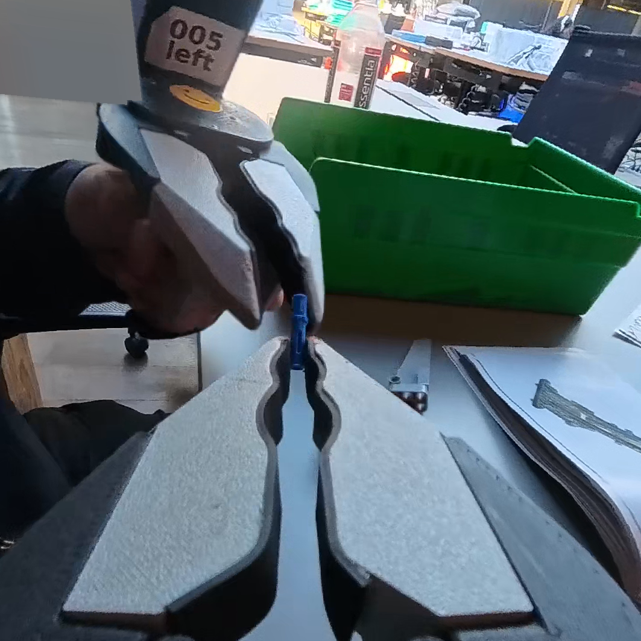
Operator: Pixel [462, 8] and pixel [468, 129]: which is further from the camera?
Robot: pixel [462, 8]
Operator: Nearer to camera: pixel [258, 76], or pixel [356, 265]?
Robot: pixel [356, 265]
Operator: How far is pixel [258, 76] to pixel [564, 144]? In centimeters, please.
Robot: 96.7cm
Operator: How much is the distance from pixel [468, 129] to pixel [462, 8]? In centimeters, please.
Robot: 598.1cm
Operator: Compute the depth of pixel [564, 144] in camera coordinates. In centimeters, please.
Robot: 164.3cm
